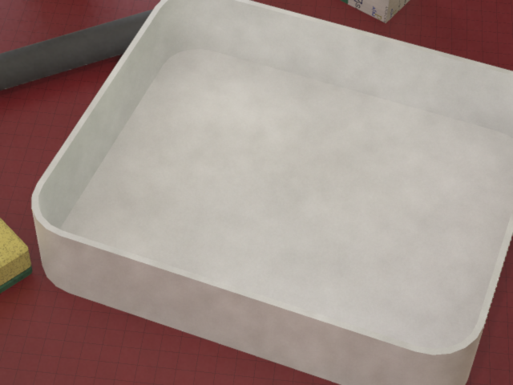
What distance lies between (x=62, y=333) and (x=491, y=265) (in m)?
0.271

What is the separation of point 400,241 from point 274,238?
0.081 meters

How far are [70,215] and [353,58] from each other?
0.225 m

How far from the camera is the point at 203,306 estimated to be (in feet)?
2.295

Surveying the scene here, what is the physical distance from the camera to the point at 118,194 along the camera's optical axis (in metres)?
0.793

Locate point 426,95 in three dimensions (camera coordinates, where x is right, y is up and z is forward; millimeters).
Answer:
(118, 68, 839)

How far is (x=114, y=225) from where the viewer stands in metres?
0.775

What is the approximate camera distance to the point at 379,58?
0.830 metres

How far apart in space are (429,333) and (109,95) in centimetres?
25.7

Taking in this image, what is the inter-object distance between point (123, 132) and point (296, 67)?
13.6cm

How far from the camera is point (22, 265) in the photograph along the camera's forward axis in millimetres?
739

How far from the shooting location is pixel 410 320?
0.733 metres

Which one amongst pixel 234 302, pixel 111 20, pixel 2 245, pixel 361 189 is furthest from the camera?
pixel 111 20

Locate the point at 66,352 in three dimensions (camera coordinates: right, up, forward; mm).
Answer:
(-113, -95, 716)

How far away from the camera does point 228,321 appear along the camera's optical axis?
2.299 ft

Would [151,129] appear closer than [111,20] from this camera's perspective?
Yes

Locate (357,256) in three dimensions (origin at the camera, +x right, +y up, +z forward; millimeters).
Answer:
(64, -41, 764)

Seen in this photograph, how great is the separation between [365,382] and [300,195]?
0.497 ft

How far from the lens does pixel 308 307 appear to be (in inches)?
29.03

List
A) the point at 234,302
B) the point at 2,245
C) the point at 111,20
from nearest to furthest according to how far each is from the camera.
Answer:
the point at 234,302 → the point at 2,245 → the point at 111,20

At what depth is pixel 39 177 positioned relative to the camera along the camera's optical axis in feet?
2.639
